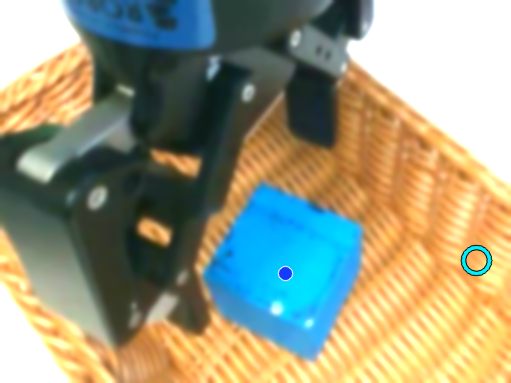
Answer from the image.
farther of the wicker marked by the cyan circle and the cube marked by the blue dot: wicker
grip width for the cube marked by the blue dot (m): 0.06
